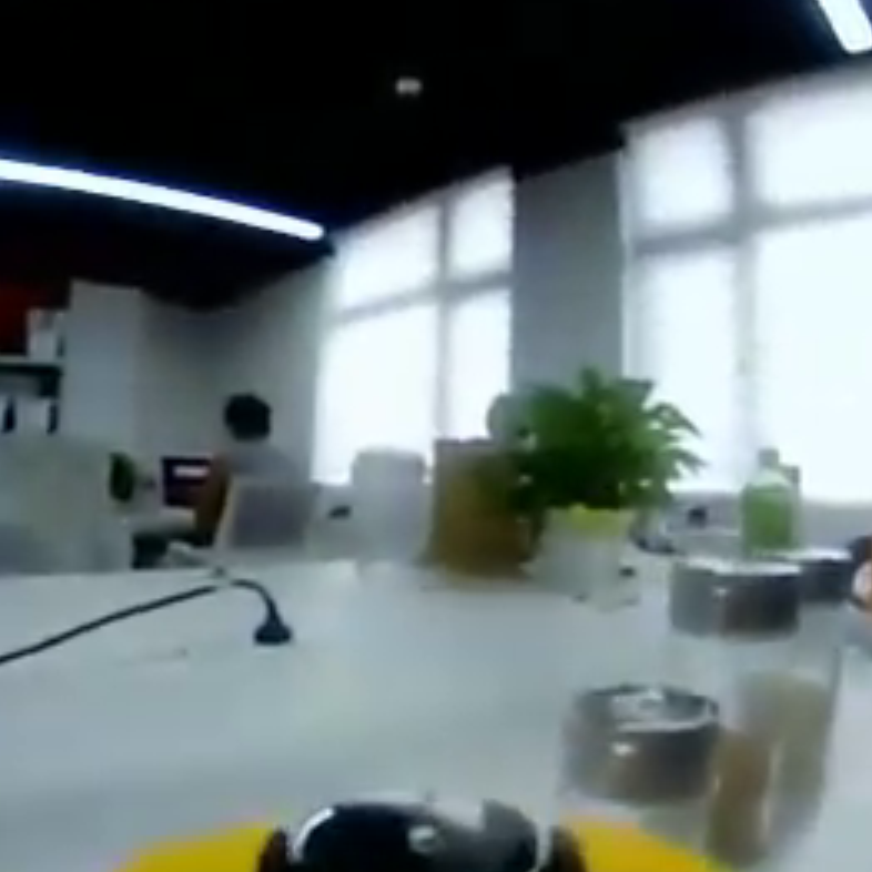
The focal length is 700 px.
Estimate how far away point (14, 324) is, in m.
4.50
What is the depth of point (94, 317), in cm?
493.3
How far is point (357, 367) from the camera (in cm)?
439.6
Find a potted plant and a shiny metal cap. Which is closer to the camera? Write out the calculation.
Potted plant: at (600, 450), depth ≈ 107.6 cm
Shiny metal cap: at (743, 600), depth ≈ 23.7 cm
Compare the depths: 23.7 < 107.6
Answer: shiny metal cap
